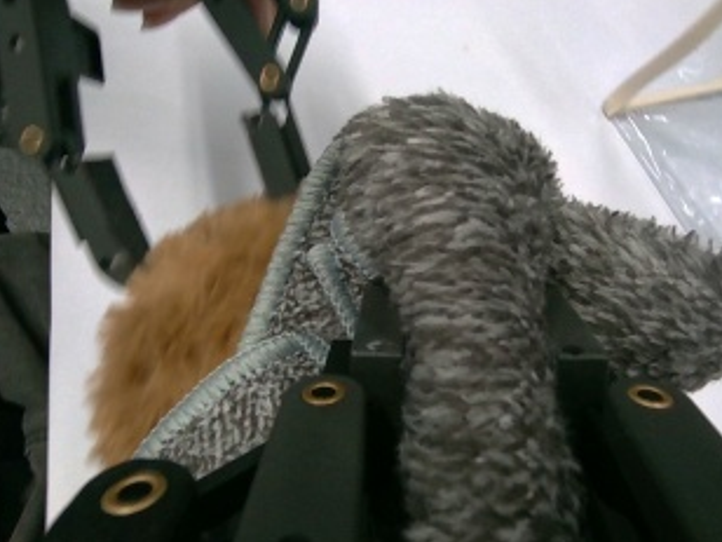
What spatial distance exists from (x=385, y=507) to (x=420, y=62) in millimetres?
312

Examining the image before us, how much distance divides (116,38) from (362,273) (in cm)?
33.2

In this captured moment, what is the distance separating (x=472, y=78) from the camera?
12.57 inches

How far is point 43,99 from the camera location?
0.137 m

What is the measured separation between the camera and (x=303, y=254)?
10.5 centimetres

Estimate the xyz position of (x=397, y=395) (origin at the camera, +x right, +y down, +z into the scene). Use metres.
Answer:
(0.005, 0.018, 0.073)

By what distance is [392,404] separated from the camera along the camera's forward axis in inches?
2.86

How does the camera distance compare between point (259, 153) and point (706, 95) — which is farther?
point (706, 95)

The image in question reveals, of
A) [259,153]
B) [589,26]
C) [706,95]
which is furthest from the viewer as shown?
[589,26]

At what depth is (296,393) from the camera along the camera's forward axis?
71 mm

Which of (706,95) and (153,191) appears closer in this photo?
(153,191)

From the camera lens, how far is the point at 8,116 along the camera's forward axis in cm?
13.9

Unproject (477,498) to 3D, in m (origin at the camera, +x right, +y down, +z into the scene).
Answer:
(0.014, 0.028, 0.061)

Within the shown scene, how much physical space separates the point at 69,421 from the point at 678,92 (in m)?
0.372

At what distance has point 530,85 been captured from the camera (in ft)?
1.034

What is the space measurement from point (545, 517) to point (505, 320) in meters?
0.026

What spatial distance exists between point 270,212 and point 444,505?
0.092 meters

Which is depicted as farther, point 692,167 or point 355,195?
point 692,167

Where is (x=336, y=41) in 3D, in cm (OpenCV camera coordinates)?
(-1.6, -15.2, 34.0)

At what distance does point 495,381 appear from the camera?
6.7cm

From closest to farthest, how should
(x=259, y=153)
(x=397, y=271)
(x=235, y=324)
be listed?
(x=397, y=271) → (x=235, y=324) → (x=259, y=153)

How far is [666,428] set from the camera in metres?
0.059
